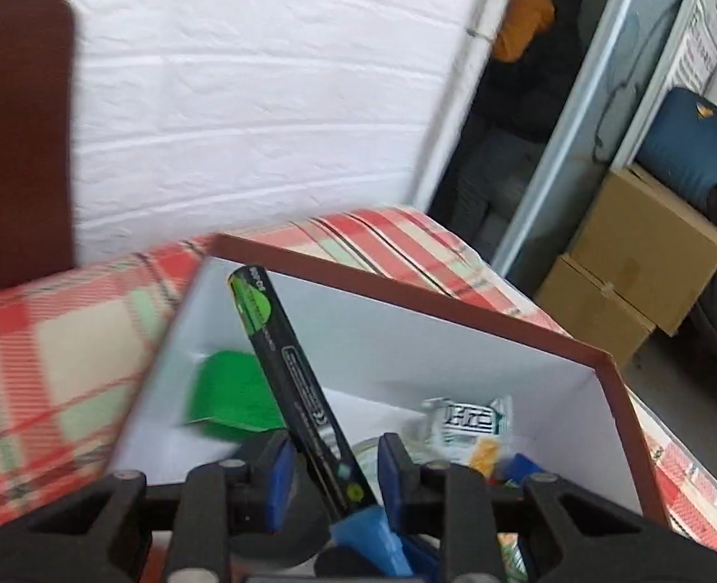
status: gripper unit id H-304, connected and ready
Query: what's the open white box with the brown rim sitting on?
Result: a plaid cloth
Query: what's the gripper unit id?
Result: the gripper unit id is H-304.
Query: How far does the surface at (607,76) lie from the point of view of this shot? No need to be exact. Say it as you would aloud.
Result: eight hundred fifty-six millimetres
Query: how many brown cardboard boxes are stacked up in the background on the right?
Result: there are two brown cardboard boxes stacked there.
Query: How much distance separates the camera from the spot seen at (573,143)? No need to be exact. Say it as you would aloud.
Result: nine hundred thirty-four millimetres
Query: What's the camera's distance to the surface at (430,308)? No need to be exact. Say it as you would aloud.
Result: two hundred eighty-one millimetres
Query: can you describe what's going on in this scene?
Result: a gripper is reaching over an open white box with a brown rim, with a long black and green stick-like item between its fingers. the box also holds a green object, a shiny packet and some other bits, and it sits on a plaid cloth by a white brick-patterned wall. stacked cardboard boxes and a dark blue item are in the background on the right.
